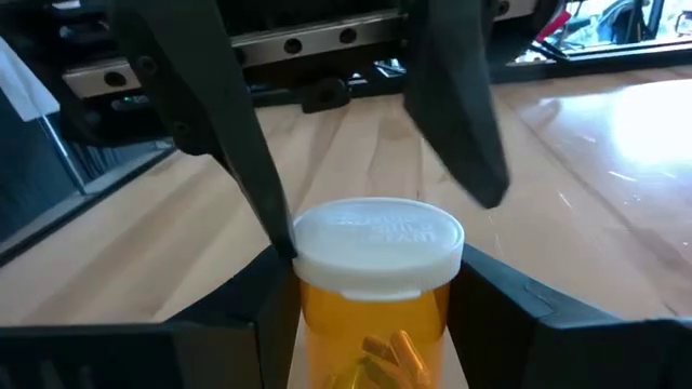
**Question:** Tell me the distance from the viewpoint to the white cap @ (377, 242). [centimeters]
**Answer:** 8.0 cm

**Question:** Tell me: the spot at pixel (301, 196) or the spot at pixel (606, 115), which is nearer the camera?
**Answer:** the spot at pixel (301, 196)

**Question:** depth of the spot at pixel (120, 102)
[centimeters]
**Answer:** 13.1 cm

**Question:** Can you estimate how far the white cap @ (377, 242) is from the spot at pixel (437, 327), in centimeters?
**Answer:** 2.4 cm

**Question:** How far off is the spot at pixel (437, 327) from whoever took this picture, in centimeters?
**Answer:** 8.0 cm

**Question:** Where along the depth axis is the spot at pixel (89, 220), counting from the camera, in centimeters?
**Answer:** 27.9 cm

